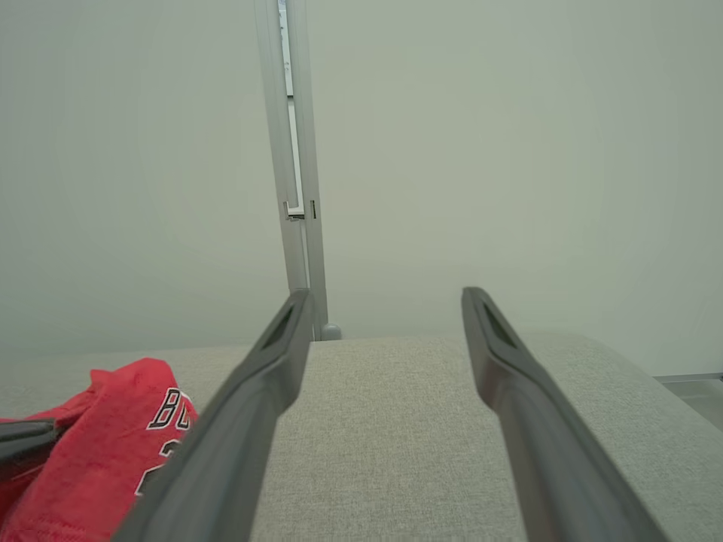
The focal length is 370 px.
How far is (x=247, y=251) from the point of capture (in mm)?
717

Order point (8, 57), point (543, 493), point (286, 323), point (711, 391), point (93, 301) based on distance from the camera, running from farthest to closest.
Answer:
1. point (711, 391)
2. point (93, 301)
3. point (8, 57)
4. point (286, 323)
5. point (543, 493)

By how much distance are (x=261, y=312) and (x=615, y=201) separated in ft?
2.368

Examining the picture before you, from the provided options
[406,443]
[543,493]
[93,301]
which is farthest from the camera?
[93,301]

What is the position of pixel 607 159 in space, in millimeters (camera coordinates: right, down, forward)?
(452, -206, 660)

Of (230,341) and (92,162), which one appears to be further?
(230,341)

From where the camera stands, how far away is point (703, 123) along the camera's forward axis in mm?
632

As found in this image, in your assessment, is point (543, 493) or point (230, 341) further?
point (230, 341)

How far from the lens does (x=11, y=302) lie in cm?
74.2

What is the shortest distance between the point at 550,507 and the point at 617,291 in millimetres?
856

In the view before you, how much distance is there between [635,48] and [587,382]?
59.1cm

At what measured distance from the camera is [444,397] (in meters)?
0.360

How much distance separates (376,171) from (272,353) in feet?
2.057

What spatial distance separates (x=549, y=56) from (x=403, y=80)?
0.823 feet

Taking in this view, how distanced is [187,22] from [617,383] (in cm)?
78.1

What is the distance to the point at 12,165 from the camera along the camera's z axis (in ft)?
2.149

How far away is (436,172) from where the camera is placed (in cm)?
67.5

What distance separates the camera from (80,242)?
0.704 m

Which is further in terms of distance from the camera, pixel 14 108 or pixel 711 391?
pixel 711 391

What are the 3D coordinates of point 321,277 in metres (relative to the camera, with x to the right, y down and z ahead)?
(-0.079, 0.013, 0.746)

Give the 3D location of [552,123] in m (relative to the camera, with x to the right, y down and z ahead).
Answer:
(0.340, -0.262, 0.644)

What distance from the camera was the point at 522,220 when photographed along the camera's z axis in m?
0.702

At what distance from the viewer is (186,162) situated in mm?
661
